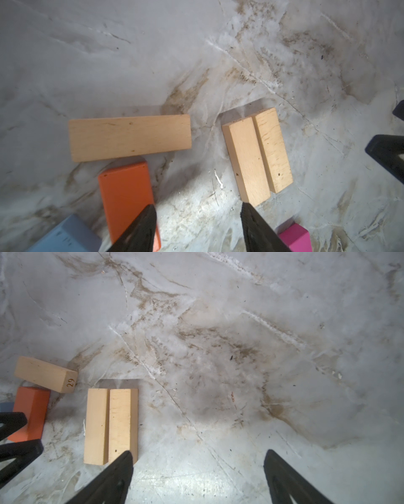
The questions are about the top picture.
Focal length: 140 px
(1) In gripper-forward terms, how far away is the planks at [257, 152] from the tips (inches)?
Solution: 1.8 in
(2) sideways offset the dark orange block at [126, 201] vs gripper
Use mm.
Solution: left by 48 mm
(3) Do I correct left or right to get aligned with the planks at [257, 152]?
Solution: right
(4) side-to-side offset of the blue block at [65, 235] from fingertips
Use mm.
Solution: left by 80 mm
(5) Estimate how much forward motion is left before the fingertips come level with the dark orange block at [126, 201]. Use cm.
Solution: 0.5 cm
